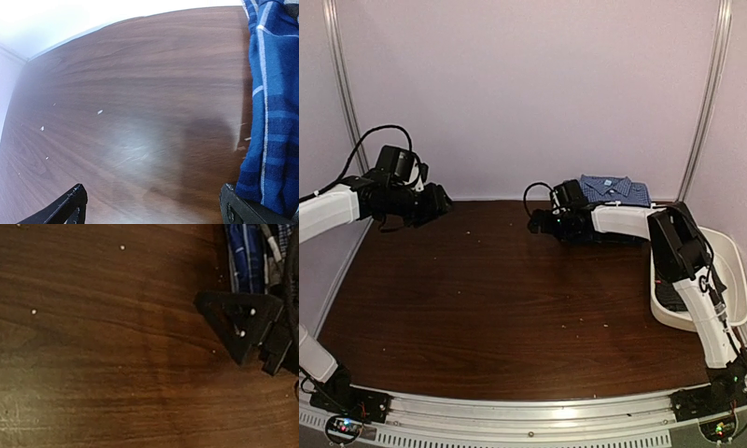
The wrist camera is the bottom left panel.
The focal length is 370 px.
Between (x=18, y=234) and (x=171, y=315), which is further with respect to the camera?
(x=171, y=315)

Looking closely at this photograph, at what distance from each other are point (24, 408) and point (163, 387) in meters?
0.142

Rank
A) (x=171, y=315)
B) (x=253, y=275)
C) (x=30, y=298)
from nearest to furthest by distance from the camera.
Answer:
(x=30, y=298), (x=171, y=315), (x=253, y=275)

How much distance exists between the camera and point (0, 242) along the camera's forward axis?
301 mm

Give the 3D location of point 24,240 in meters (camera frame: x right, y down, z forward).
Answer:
(-0.111, -0.087, 0.315)

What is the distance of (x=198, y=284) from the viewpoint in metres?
0.431

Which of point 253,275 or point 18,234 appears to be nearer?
point 18,234

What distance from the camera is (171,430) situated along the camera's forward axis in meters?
0.365

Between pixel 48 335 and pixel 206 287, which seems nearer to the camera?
pixel 48 335

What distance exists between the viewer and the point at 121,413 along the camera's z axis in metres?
0.336

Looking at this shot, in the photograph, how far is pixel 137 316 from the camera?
36.9 cm

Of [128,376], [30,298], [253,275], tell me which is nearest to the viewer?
[30,298]

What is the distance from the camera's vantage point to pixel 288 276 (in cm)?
33.2

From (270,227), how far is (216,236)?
0.241 feet

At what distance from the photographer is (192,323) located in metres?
0.412

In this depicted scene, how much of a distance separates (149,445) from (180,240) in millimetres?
236

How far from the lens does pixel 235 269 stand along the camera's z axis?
17.86 inches

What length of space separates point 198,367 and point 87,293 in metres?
0.146

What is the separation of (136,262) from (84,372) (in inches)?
5.18

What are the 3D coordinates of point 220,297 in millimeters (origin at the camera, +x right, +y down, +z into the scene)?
(65, -34, 334)

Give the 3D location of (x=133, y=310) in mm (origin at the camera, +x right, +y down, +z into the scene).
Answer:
(-15, -25, 368)

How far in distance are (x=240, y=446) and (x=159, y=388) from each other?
0.440 feet

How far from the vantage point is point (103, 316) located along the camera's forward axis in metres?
0.347
